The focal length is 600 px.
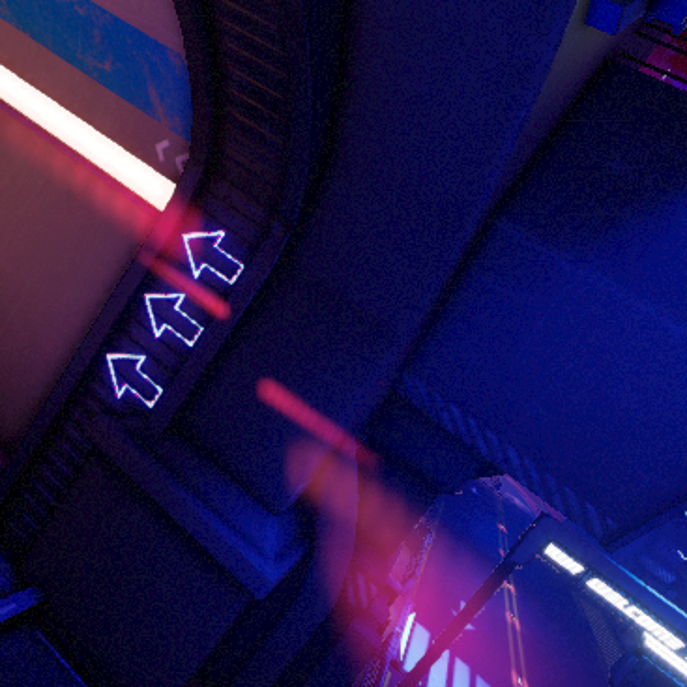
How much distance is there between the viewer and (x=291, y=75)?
26.2 feet

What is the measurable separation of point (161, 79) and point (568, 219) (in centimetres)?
741

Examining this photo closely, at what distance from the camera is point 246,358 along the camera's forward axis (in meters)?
10.8

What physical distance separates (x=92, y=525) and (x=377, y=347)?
6.36 meters

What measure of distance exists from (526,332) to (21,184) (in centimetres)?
1085

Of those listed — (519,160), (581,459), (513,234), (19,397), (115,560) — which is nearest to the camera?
(519,160)

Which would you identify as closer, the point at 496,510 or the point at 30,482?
the point at 30,482

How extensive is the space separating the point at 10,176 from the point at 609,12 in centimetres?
1173

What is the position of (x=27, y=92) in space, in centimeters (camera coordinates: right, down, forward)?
(-720, -572, 1258)

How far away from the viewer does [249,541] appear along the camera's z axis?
1020 cm

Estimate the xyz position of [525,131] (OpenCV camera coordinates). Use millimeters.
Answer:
(2081, -2530, 7642)

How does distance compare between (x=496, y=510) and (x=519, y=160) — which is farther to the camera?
(x=496, y=510)

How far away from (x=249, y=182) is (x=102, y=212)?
3740 millimetres

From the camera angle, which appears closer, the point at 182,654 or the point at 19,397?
the point at 182,654

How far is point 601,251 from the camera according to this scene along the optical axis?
946cm

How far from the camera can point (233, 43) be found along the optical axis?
28.6ft

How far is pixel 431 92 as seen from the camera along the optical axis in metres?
7.77

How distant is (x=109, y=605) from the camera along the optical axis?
35.1 ft

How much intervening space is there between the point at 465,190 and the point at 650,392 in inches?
171

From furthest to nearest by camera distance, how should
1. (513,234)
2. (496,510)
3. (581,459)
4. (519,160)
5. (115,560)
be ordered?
(496,510), (581,459), (115,560), (513,234), (519,160)

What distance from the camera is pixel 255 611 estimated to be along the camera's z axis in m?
12.3

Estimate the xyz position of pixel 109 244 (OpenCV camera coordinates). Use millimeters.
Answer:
(-5004, -2120, 12070)

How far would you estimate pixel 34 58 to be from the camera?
38.4 ft
